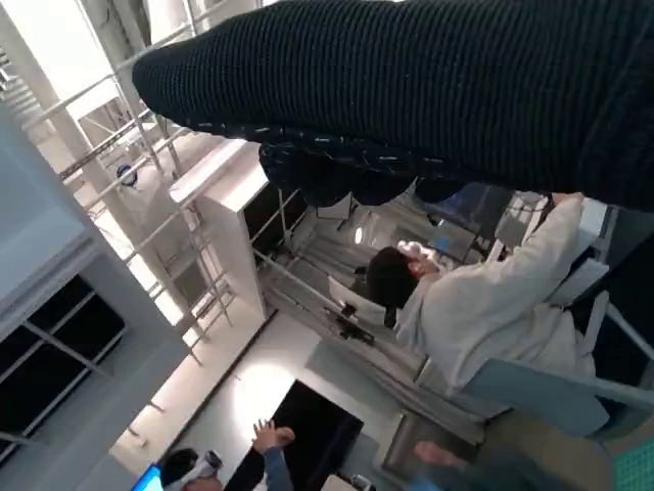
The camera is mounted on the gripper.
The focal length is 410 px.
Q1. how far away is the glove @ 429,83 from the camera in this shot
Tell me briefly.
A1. 6.9 centimeters from the camera.

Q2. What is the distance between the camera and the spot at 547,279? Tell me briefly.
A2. Estimated at 99.9 centimeters.

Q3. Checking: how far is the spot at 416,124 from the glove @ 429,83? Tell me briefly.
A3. Roughly 0.7 centimeters.

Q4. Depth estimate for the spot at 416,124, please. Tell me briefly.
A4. Looks like 7.2 centimeters.

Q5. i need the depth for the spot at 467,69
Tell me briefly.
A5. Roughly 6.6 centimeters from the viewpoint.

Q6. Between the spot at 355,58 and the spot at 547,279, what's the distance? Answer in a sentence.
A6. It comes to 107.7 centimeters.

